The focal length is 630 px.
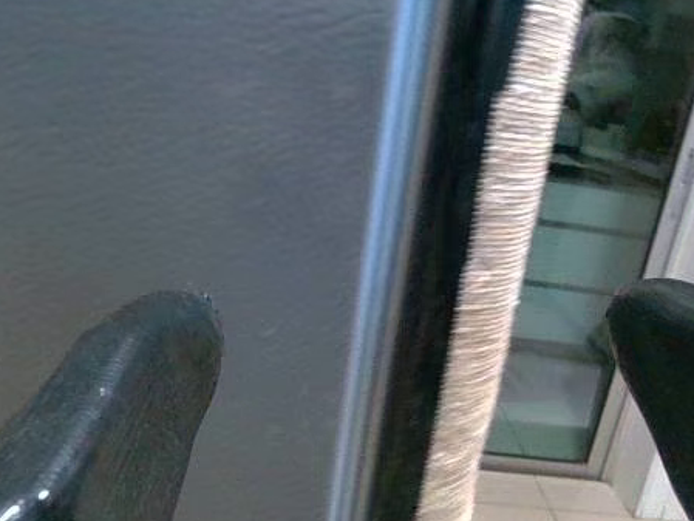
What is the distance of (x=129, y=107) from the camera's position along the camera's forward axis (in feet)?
0.456

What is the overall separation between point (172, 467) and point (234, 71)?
0.292ft

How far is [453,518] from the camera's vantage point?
7.18 inches

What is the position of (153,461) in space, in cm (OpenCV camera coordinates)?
(-2.2, 2.3, 7.3)

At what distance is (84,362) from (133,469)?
13mm

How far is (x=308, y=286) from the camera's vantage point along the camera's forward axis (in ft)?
0.514

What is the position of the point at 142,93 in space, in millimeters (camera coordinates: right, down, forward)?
(-45, -37, 138)

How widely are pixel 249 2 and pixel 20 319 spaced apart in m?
0.094

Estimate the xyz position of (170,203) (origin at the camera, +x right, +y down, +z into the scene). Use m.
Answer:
(-0.041, -0.013, 0.147)

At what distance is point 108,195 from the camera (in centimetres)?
14.6

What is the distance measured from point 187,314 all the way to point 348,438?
0.319 ft

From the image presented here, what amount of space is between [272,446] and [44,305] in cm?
6.9

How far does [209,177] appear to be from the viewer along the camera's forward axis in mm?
145

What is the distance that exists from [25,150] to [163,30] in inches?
1.64

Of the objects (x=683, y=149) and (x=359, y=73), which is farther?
(x=683, y=149)

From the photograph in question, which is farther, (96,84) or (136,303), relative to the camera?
(96,84)

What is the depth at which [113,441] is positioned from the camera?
0.065 metres

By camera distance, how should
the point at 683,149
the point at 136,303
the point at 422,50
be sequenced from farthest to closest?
the point at 683,149
the point at 422,50
the point at 136,303

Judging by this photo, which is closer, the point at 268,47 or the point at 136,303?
the point at 136,303

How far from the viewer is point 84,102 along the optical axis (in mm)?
138

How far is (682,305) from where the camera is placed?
83 mm

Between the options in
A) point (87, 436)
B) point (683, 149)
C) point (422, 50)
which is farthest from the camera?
point (683, 149)

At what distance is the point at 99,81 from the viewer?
0.449ft
